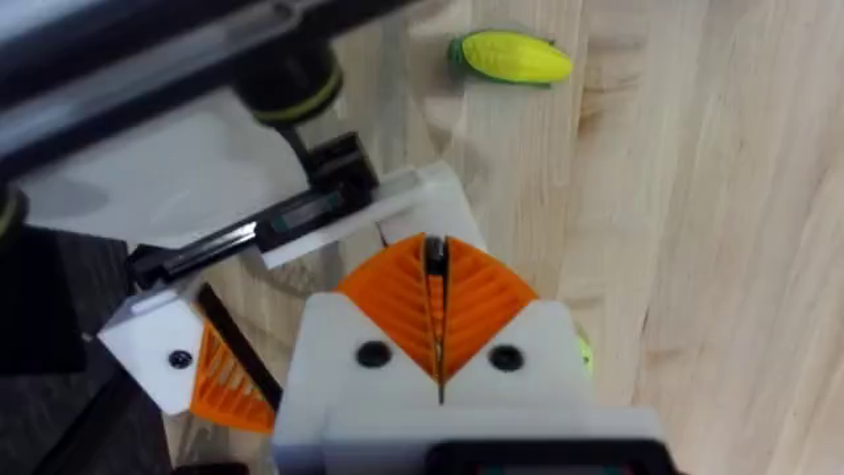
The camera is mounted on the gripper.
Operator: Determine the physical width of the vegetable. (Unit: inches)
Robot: approx. 1.3 inches
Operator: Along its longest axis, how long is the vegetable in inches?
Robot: approx. 3.4 inches
